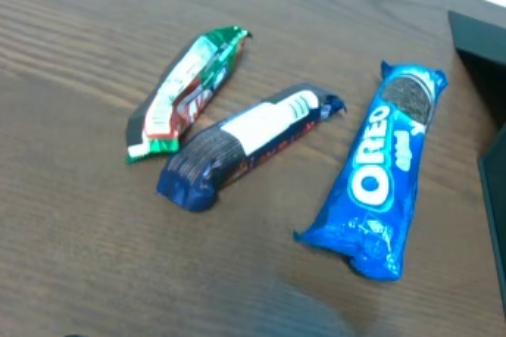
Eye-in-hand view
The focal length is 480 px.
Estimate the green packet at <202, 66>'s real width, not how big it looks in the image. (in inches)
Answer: 1.3 inches
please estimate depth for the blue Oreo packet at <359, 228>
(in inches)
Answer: 9.8 inches
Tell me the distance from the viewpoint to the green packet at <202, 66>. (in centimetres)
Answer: 30.5 centimetres
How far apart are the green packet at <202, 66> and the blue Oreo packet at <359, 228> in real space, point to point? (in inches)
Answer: 5.8 inches
